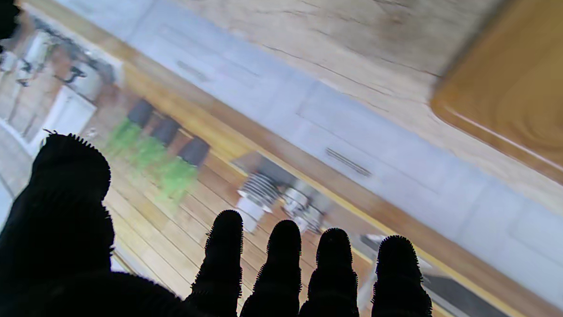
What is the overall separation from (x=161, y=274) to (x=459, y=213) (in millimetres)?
462

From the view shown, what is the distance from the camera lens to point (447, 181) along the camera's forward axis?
15.42 inches

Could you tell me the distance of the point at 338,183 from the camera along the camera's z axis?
0.415 meters

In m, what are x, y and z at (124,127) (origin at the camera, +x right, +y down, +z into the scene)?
(-0.325, -0.065, 0.528)

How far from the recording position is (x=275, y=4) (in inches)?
11.91

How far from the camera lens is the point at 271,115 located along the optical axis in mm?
466

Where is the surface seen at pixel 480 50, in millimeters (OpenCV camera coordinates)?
(133, -72, 185)

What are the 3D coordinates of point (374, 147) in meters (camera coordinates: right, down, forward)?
(0.145, -0.016, 0.420)

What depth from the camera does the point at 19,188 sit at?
0.543 m

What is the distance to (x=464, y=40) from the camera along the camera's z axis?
19.4 cm

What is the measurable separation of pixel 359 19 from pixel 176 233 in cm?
39.8

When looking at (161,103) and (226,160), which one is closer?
(226,160)

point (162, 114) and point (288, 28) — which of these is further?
point (162, 114)

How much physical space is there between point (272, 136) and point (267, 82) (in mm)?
102

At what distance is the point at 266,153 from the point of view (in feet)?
1.470

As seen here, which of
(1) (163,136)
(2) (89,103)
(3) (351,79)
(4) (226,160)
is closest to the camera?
(3) (351,79)

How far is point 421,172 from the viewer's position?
1.313ft

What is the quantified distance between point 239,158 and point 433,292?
1.137 ft

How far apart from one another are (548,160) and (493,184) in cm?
15.2

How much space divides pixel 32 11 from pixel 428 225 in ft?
3.150

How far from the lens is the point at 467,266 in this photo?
0.361 m

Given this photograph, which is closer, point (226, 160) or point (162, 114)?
point (226, 160)

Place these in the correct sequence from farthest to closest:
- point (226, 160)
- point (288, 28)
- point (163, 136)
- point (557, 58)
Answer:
1. point (163, 136)
2. point (226, 160)
3. point (288, 28)
4. point (557, 58)
